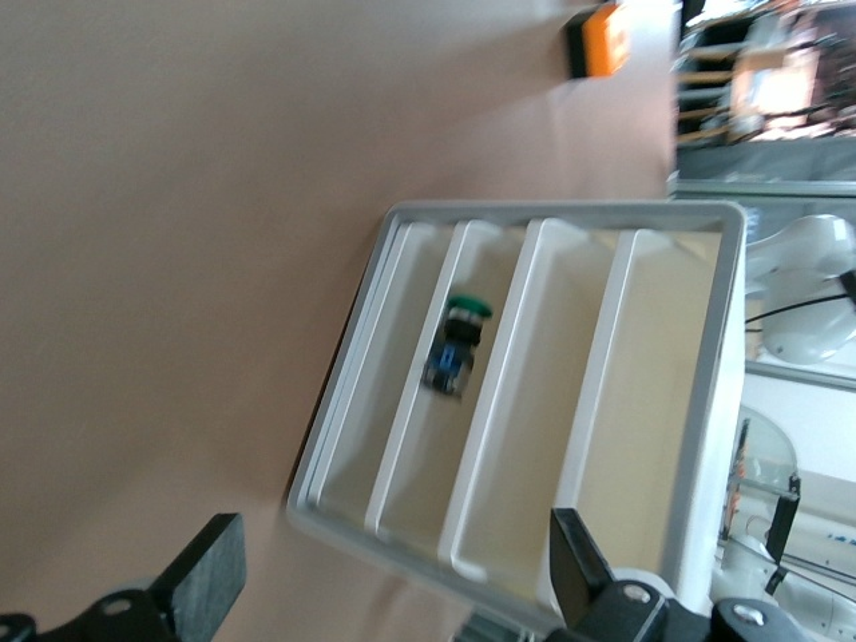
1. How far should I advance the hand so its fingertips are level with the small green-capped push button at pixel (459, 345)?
Estimated 24.3 cm.
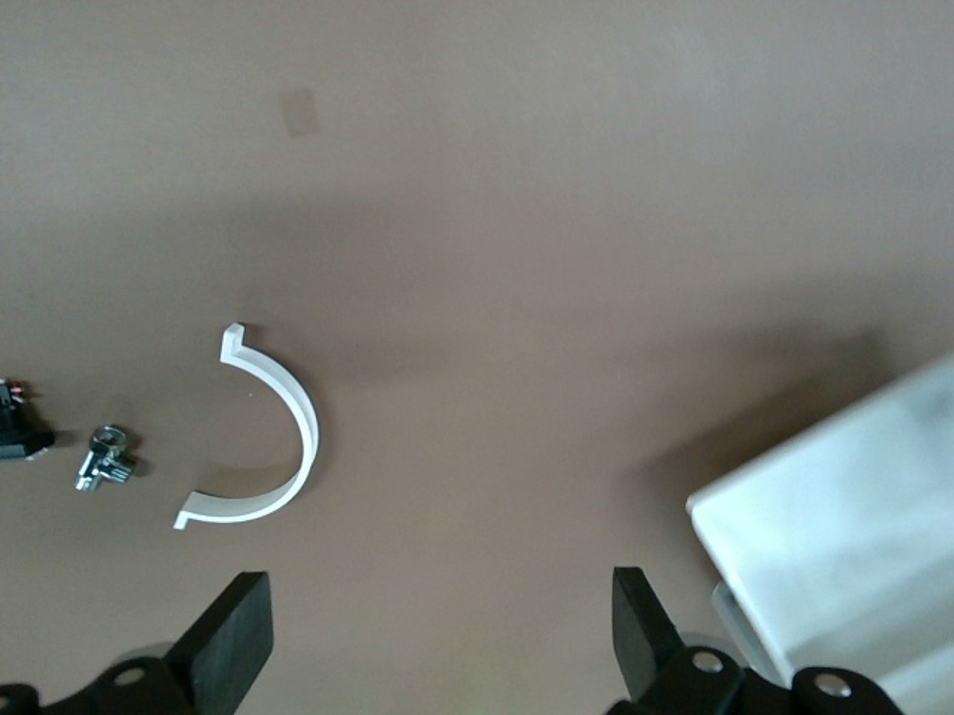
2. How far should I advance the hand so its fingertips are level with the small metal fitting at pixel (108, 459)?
Estimated 30.9 cm.
